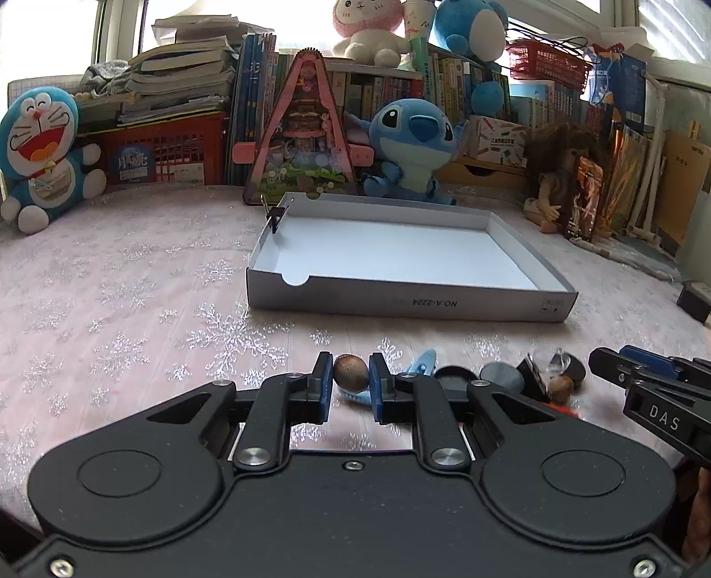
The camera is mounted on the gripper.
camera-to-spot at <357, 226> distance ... 43.4 cm
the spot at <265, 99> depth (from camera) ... 51.1 cm
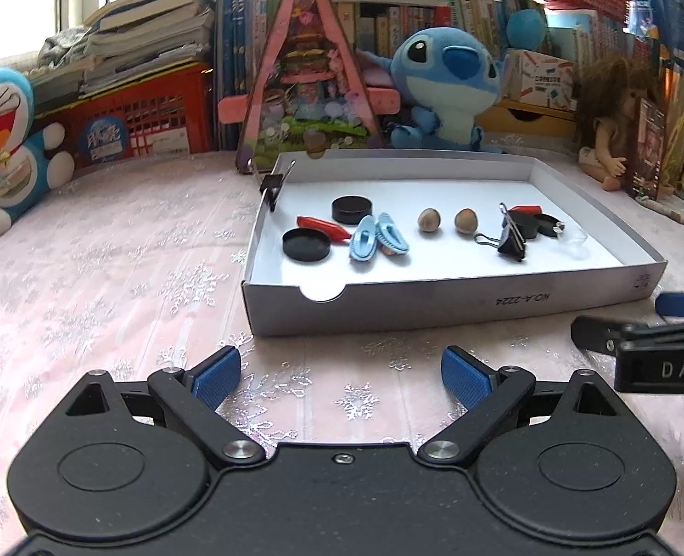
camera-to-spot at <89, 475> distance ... 4.2 cm
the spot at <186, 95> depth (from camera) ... 39.8 cm
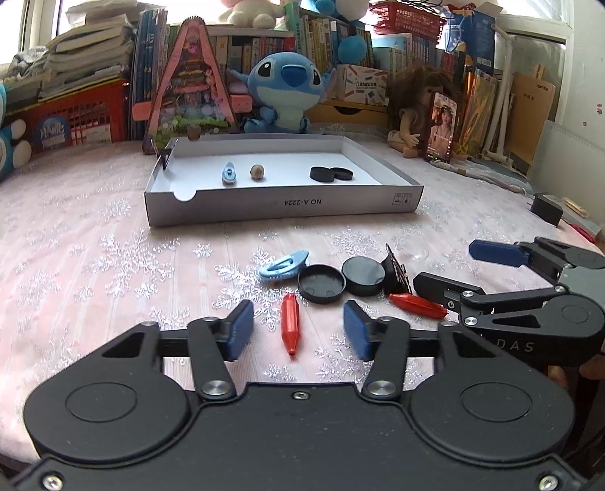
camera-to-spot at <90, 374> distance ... 5.2 cm
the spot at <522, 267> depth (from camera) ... 24.8 cm
